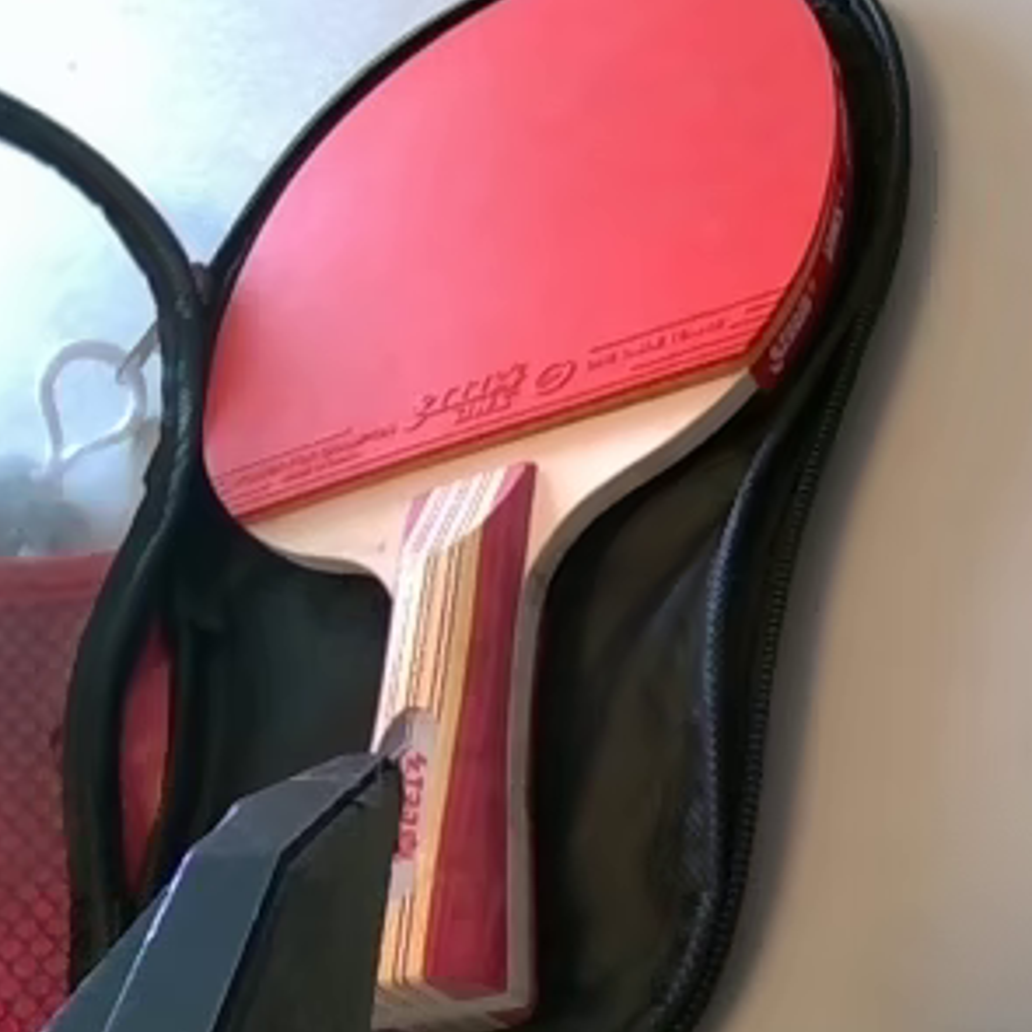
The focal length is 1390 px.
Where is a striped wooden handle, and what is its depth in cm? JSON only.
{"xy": [453, 967], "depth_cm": 18.8}
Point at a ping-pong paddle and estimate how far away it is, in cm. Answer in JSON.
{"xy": [554, 250], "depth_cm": 27.0}
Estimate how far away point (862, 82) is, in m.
0.263
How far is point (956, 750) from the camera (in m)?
0.192
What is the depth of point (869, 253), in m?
0.238
